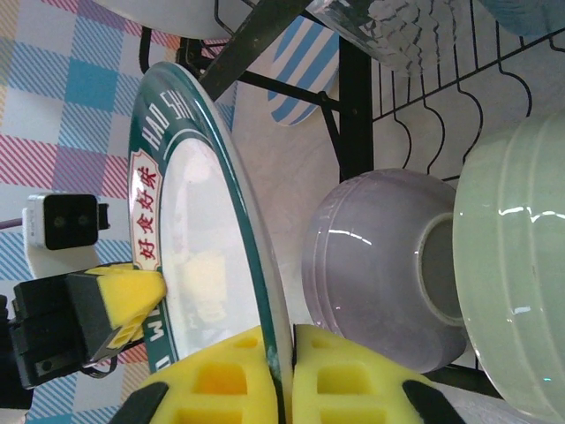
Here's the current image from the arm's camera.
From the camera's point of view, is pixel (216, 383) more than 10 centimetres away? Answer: No.
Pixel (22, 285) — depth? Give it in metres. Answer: 0.225 metres.
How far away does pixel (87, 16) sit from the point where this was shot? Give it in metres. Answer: 0.689 metres.
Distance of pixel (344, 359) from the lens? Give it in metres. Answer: 0.071 metres.
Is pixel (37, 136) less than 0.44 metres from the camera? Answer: No.
